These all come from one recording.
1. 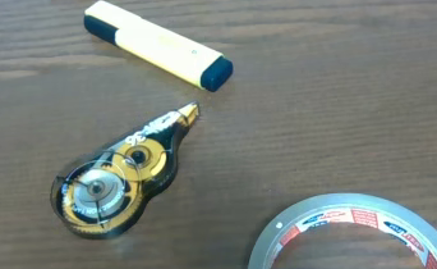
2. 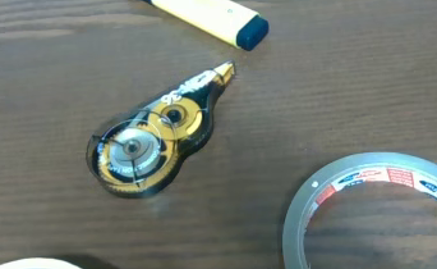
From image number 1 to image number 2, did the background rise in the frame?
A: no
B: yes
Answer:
B
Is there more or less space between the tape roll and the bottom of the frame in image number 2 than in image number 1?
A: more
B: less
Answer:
A
